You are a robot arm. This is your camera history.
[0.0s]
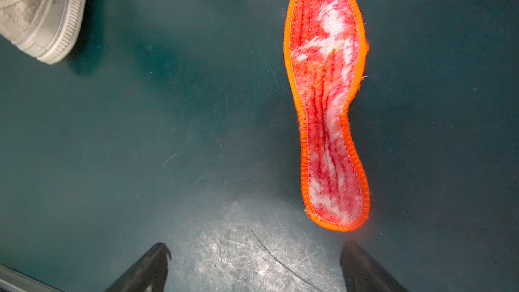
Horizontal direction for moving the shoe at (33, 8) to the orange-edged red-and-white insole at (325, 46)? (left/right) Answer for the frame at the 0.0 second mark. right
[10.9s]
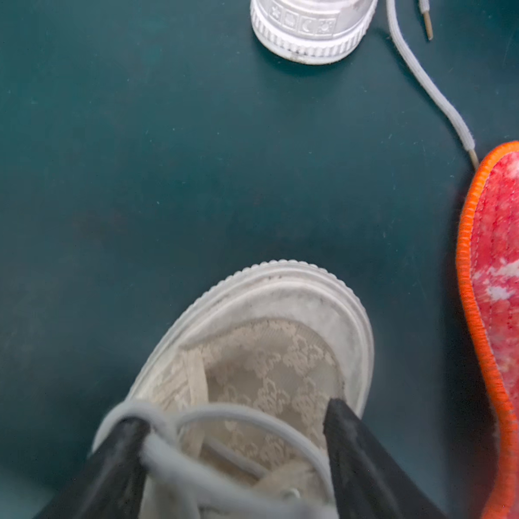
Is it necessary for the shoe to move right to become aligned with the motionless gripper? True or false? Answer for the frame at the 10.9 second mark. false
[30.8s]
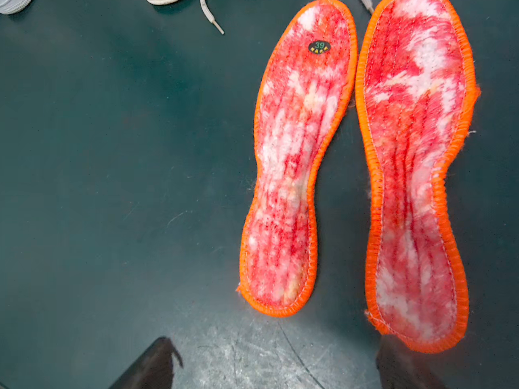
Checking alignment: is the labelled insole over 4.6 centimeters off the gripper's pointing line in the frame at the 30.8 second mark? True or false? false
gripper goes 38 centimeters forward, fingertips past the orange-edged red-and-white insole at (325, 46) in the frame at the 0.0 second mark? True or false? true
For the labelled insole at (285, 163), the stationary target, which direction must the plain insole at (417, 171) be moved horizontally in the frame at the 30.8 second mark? left
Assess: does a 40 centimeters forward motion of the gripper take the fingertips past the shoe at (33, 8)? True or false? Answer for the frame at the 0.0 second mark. true
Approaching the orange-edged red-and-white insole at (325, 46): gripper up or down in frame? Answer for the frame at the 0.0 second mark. up
